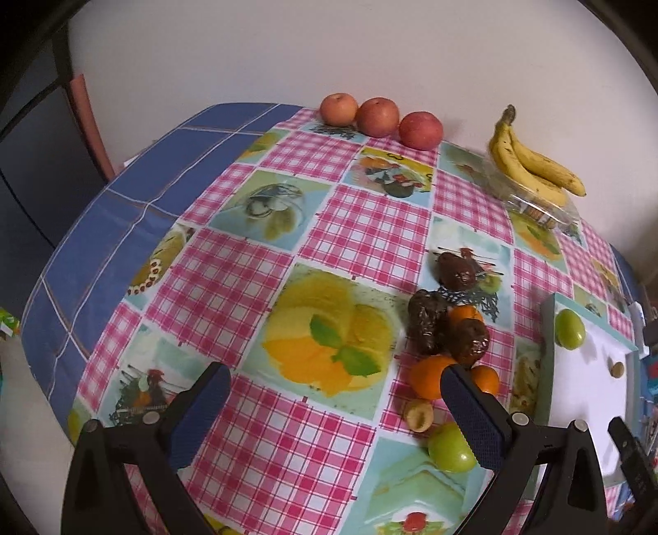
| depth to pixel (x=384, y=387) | 19.1 centimeters |
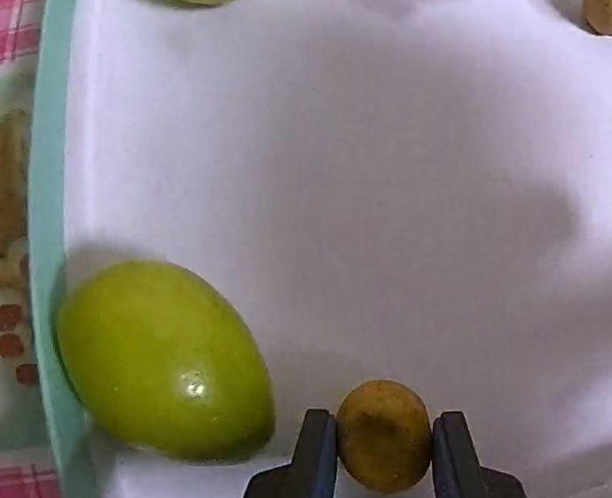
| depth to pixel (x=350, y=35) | 17.3 centimeters |
